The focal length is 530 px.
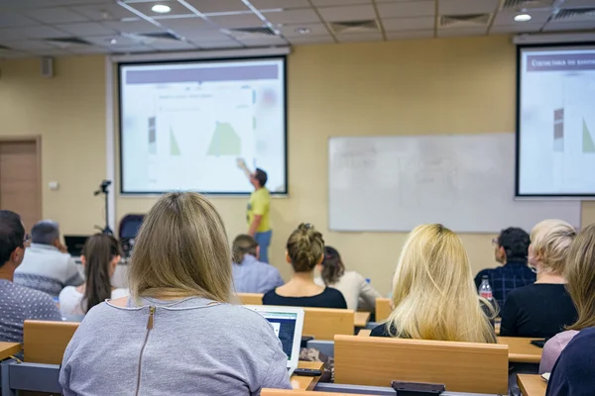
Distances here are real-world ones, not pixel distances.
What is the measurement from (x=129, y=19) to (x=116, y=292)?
333 cm

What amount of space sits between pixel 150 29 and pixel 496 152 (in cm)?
394

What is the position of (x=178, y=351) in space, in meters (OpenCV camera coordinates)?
(-0.28, 0.36, 1.25)

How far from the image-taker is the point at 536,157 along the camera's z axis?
577 cm

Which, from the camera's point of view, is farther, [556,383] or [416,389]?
[416,389]

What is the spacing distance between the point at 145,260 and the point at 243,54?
209 inches

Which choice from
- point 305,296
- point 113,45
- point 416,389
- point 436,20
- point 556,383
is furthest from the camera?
point 113,45

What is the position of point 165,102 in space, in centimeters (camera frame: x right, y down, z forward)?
(-165, -119, 662)

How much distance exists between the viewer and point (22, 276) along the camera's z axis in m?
3.55

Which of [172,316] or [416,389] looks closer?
[172,316]

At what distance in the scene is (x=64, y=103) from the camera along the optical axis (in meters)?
6.96

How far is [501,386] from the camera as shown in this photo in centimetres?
176

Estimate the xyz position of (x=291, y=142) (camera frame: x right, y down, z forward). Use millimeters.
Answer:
(-77, -666, 6309)

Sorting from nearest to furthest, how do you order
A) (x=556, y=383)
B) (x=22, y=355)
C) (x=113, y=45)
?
(x=556, y=383) < (x=22, y=355) < (x=113, y=45)

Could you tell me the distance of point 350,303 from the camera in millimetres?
3443

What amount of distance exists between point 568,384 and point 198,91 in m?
5.96

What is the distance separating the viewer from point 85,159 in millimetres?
6922

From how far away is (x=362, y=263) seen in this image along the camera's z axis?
6.20m

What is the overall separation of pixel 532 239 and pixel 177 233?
2.04 metres

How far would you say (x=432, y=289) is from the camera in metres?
1.87

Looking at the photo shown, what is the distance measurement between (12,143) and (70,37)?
216 centimetres

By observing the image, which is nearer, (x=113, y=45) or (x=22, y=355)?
(x=22, y=355)

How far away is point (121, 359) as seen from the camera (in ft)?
4.14
